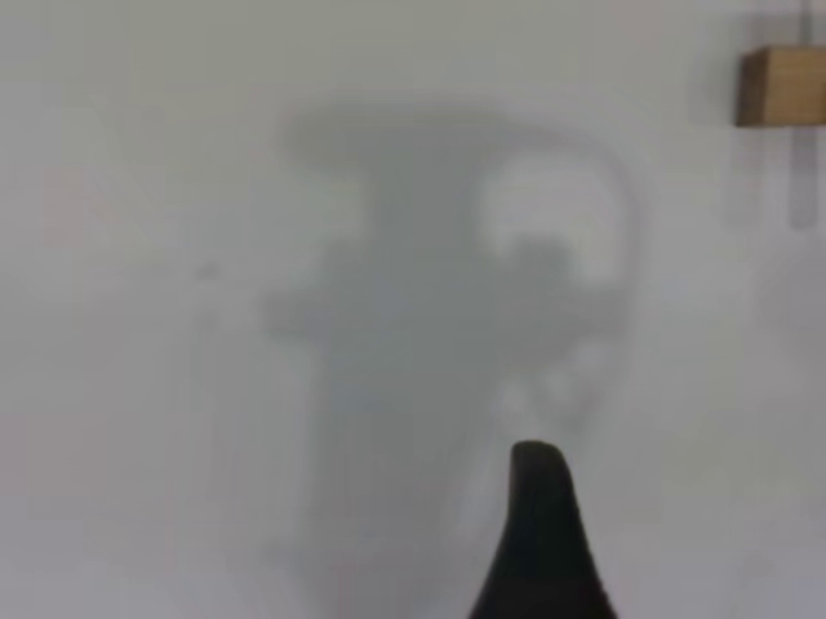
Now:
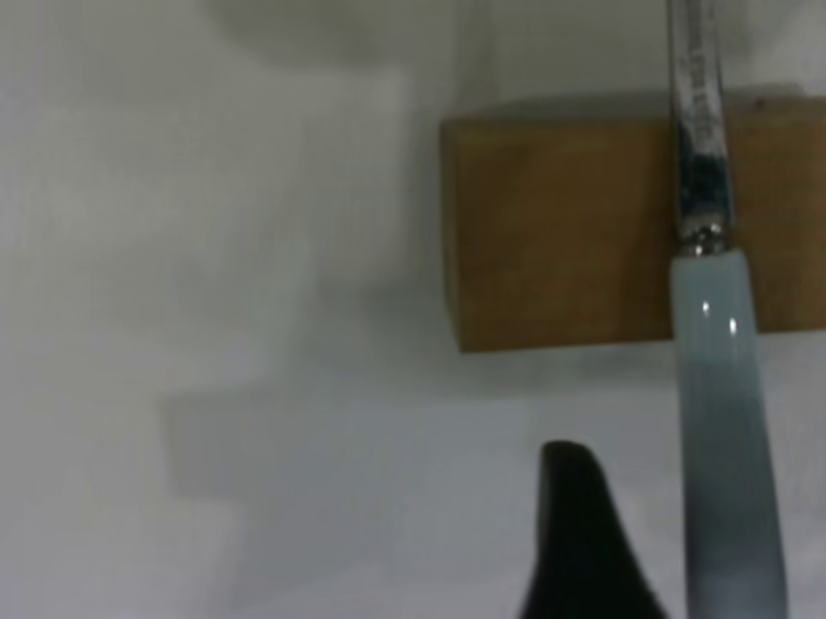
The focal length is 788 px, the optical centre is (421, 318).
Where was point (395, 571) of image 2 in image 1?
[686, 289]
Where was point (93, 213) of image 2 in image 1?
[580, 106]
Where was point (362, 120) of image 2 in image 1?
[698, 72]
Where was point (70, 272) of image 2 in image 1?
[565, 131]
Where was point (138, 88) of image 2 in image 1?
[608, 55]
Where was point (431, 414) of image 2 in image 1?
[712, 209]
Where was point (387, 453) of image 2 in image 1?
[689, 227]
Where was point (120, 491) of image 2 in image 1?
[565, 236]
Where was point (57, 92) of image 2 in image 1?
[576, 55]
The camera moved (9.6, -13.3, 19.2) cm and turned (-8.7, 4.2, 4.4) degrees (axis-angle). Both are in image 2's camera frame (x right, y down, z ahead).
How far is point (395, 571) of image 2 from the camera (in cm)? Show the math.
Same point in image 1: (686, 289)
Lens distortion: small
With the camera's turn undone = (686, 289) rotated by (8.7, -4.2, -4.4) degrees = (620, 151)
Shift in y = 151 - 571 = -420 px
Pixels from centre = 151 - 318 = -167 px
Depth = (focal length × move down - pixels from centre × move ahead) / shift = (788 × (-13.3) - (-167) × 19.2) / (-420) = (-10480.4 - (-3206.4)) / (-420) = -7274 / (-420) = 17.3 cm
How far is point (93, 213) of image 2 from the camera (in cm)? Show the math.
Same point in image 1: (580, 106)
Lens distortion: small
With the camera's turn undone = (580, 106) rotated by (8.7, -4.2, -4.4) degrees = (506, -36)
Shift in x = 506 - 93 = 413 px
Pixels from centre = 506 - 421 = 85 px
Depth = (focal length × move right - pixels from centre × move ahead) / shift = (788 × 9.6 - 85 × 19.2) / 413 = (7564.8 - 1632) / 413 = 5932.8 / 413 = 14.4 cm
